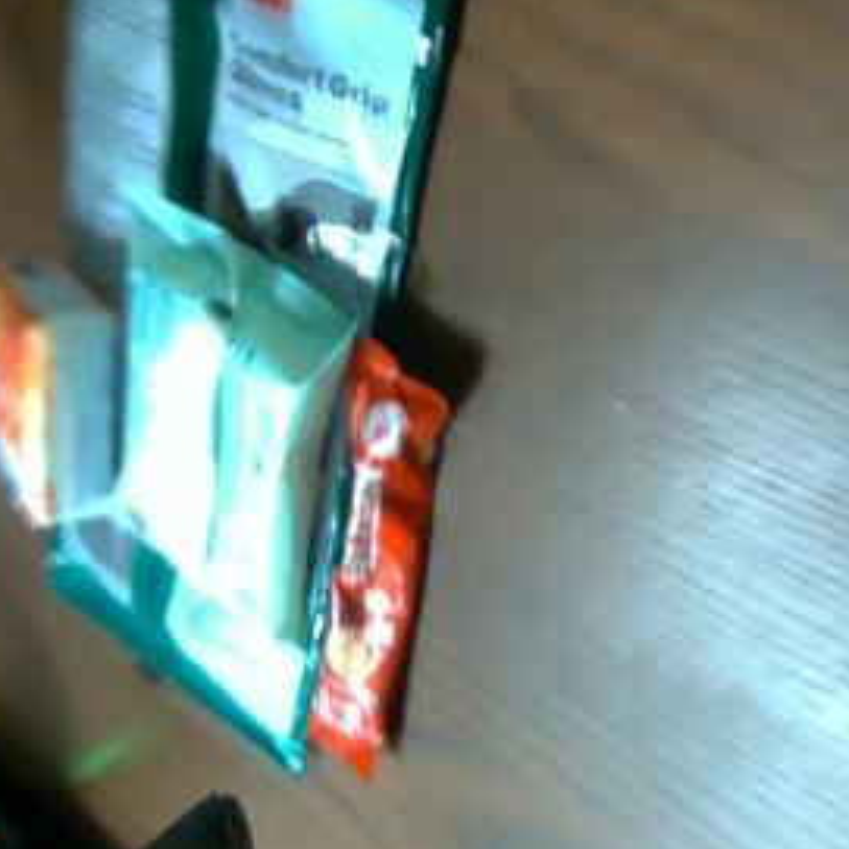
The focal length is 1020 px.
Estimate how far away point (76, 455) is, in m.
0.321
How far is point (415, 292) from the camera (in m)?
0.275
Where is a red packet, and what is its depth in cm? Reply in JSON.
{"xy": [393, 405], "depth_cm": 27.2}
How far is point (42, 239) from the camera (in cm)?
35.6
